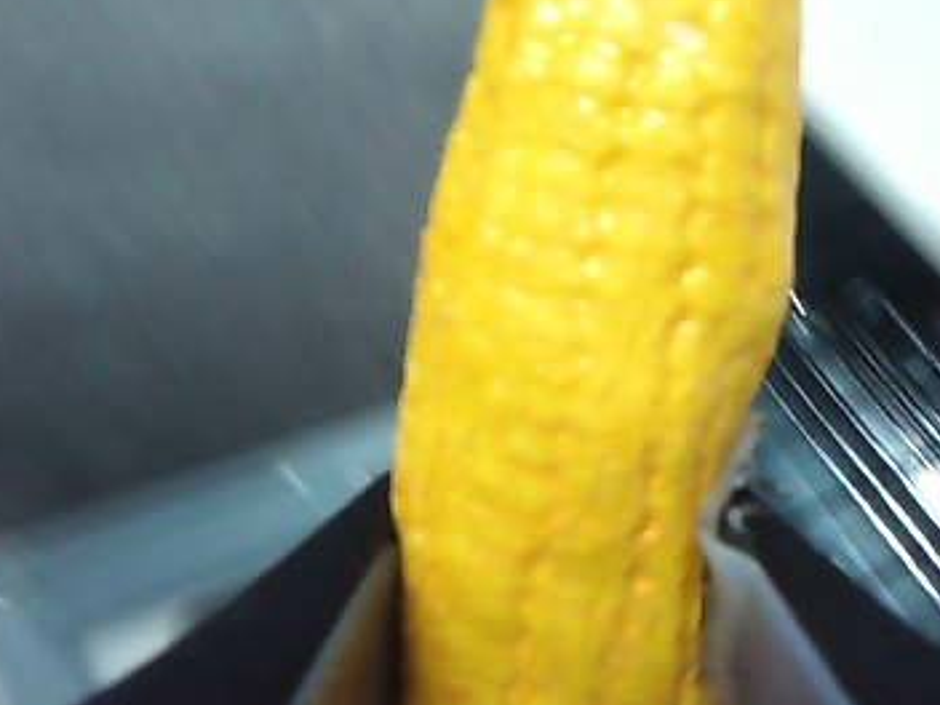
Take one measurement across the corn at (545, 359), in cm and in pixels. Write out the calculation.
Real size: about 3.2 cm
Endpoints: (410, 342), (760, 388)
Size in the image = sqrt((760 - 410)^2 + (388 - 342)^2) = 353 px
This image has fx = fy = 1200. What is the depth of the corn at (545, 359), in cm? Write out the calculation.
Depth = focal length * real size / size in the image = 1200 * 3.2 / 353 = 10.9 cm
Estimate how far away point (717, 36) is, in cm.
10.3
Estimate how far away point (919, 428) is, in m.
0.395
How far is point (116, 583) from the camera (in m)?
0.292
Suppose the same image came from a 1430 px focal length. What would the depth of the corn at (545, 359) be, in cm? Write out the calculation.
Depth = focal length * real size / size in the image = 1430 * 3.2 / 353 = 13.0 cm
